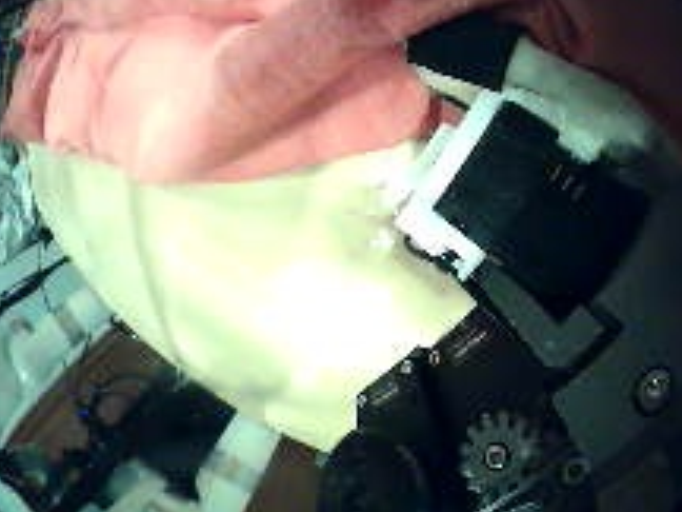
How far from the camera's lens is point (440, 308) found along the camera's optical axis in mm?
139

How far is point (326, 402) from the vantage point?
24.2 cm

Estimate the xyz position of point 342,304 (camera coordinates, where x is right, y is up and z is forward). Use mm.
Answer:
(1, -33, 159)

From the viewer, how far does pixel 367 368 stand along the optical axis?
188 millimetres

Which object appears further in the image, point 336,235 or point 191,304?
point 191,304

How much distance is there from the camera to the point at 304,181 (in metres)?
0.122

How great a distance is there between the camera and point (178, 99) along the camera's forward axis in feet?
0.317

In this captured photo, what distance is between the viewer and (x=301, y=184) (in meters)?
0.124

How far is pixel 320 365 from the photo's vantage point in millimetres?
204

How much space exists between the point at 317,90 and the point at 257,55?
0.029m

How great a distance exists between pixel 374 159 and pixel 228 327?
206 mm

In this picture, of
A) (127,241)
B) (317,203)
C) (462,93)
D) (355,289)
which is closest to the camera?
(462,93)

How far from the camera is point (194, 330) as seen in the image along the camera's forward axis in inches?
9.86

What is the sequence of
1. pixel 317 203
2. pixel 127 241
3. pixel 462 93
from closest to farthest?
pixel 462 93 → pixel 317 203 → pixel 127 241

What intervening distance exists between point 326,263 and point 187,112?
11.8cm

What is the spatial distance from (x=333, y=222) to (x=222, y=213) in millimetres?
79

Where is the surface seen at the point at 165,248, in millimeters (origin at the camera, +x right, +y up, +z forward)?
(-163, 4, 189)

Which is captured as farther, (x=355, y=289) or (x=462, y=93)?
(x=355, y=289)

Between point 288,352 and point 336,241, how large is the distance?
5.07 inches

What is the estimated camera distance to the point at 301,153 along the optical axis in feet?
0.362

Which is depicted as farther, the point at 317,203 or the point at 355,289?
the point at 355,289

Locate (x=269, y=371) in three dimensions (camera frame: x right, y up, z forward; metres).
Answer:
(-0.076, -0.126, 0.239)

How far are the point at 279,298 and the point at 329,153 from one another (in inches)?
4.45
